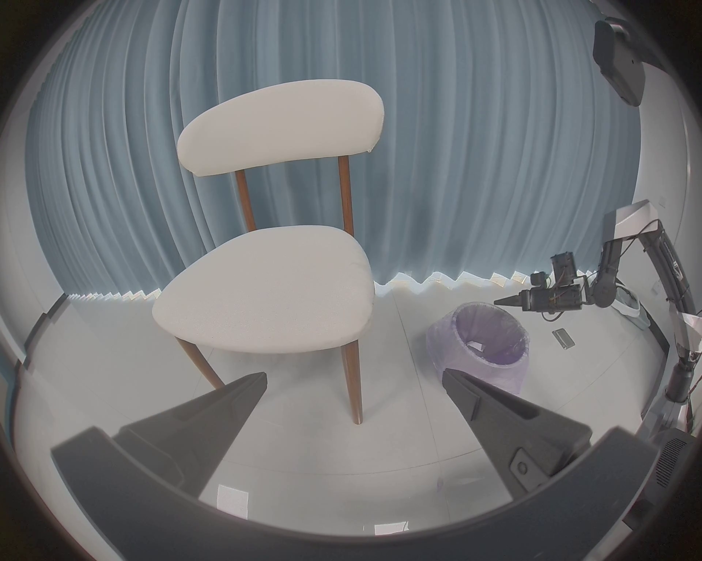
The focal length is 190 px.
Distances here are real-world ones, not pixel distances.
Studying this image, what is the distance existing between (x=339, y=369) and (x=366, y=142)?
663 millimetres

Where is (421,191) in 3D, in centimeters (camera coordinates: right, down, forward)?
(29.2, -37.4, 71.8)

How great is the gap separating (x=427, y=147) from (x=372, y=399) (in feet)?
2.99

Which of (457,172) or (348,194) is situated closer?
(348,194)

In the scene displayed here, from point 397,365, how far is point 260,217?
781mm

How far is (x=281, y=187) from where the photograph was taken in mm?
628

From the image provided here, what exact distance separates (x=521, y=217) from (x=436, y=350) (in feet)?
2.83

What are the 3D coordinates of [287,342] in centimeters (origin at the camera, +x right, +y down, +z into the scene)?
(-7.5, 7.2, 21.0)

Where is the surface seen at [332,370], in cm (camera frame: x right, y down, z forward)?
(-6.6, 30.9, 61.6)

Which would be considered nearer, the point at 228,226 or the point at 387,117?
the point at 387,117

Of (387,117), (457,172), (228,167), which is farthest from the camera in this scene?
(457,172)

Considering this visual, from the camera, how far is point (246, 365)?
24.10 inches

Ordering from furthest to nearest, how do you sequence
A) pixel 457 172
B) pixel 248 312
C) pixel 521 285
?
pixel 521 285, pixel 457 172, pixel 248 312

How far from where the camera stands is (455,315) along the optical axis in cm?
48.6

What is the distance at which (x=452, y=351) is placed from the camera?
0.43m

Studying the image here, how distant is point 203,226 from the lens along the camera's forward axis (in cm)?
65.2

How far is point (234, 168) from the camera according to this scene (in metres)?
0.38

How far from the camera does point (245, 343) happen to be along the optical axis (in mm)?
207

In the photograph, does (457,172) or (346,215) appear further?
(457,172)

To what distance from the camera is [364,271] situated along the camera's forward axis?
0.31 meters

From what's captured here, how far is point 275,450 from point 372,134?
32.00 inches

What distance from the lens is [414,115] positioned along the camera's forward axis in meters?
0.52

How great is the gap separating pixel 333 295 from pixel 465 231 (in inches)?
32.45
